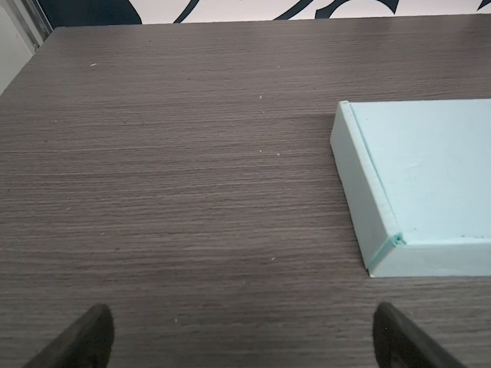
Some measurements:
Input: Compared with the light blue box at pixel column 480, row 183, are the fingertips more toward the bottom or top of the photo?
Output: bottom
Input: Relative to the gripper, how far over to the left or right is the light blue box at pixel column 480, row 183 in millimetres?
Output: 136 millimetres right
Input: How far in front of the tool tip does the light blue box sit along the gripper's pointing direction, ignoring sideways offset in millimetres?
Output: 68 millimetres
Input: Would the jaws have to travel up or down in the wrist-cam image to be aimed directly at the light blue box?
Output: up
